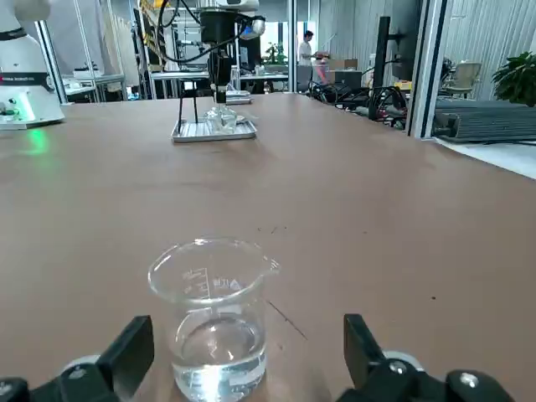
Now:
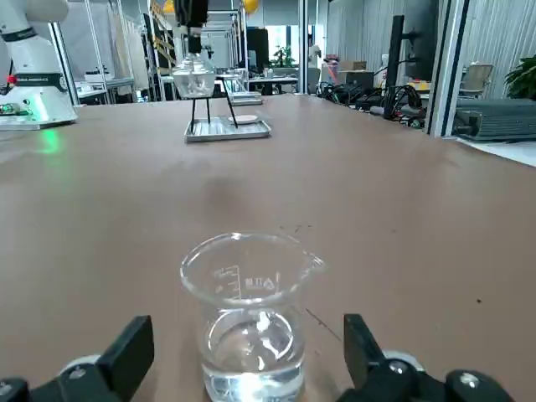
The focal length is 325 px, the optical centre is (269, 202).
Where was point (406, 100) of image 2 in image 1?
[391, 101]
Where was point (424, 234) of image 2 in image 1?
[393, 234]
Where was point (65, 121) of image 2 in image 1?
[53, 120]
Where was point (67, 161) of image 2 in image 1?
[54, 162]
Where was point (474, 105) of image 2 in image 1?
[454, 106]
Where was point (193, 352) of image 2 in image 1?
[168, 347]
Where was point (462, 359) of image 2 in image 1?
[412, 351]
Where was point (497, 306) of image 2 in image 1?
[449, 302]
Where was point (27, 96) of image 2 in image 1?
[13, 96]
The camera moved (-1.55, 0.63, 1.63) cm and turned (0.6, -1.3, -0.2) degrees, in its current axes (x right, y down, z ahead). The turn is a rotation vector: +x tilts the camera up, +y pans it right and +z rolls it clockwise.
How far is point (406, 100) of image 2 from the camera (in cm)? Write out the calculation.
Match in image 1: (391, 101)
Lens distortion: small
Corrected for the turn = (391, 101) rotated by (-0.6, 1.3, 0.2) degrees = (399, 104)
Shift in x = 399 − 406 = -7 px, too small to triangulate
Estimated depth ≈ 104.1 cm
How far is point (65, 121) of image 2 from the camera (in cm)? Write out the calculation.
Match in image 1: (53, 120)
Lens distortion: small
Corrected for the turn = (53, 120) rotated by (-0.6, 1.3, 0.2) degrees = (64, 124)
Shift in y = 124 − 121 = 3 px, too small to triangulate
Estimated depth ≈ 99.6 cm
